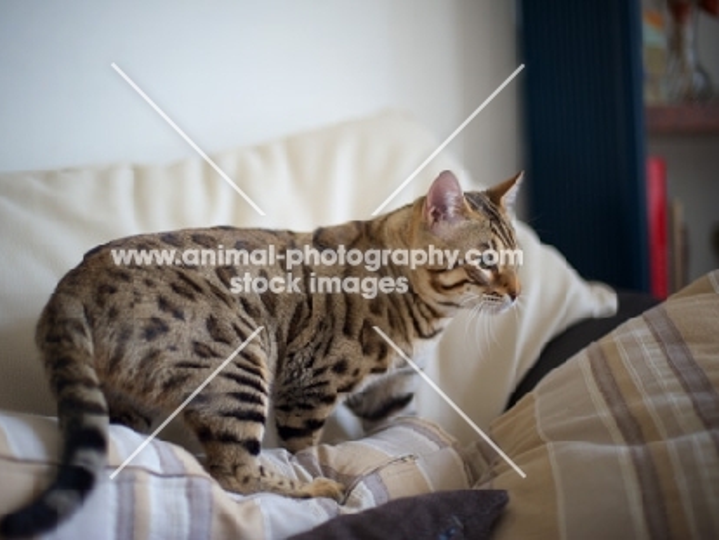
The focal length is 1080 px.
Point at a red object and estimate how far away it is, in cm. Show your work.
Position in the image: (657, 226)
Edges: (655, 157), (660, 299)
Apparent size = √((660 - 655)² + (299 - 157)²) = 142 px
Physical size ≈ 23.0 cm
Depth = focal length · physical size / apparent size = 1080 · 23.0 / 142 = 174.9 cm
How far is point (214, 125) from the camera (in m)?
1.462
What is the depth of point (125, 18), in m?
1.334
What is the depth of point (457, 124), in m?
1.638
